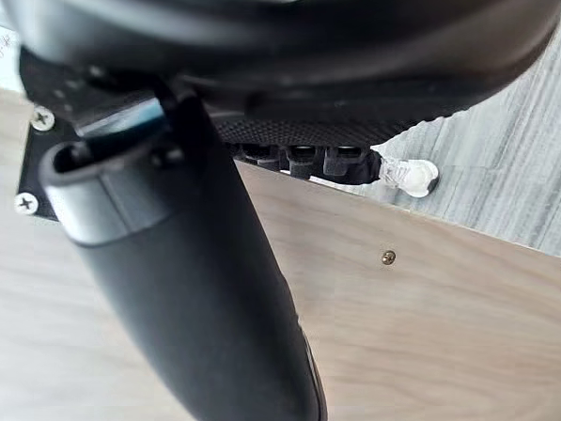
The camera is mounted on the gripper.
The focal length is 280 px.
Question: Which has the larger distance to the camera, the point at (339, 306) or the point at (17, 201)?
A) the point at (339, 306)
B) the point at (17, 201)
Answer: A

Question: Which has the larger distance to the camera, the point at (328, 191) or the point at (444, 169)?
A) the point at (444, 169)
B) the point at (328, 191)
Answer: A

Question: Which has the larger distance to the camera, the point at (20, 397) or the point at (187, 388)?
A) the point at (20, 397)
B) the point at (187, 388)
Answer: A

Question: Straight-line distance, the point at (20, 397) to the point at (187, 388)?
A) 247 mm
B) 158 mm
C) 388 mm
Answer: B

